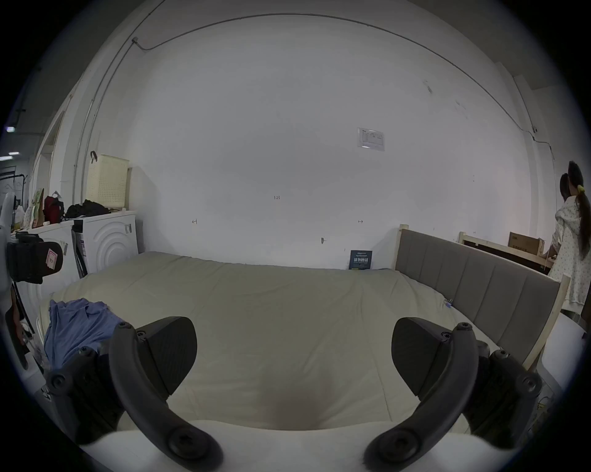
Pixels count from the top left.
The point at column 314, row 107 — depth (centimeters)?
109.0 centimeters
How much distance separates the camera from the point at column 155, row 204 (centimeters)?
119.7 centimeters
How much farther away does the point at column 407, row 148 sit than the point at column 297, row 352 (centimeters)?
69.7 centimeters
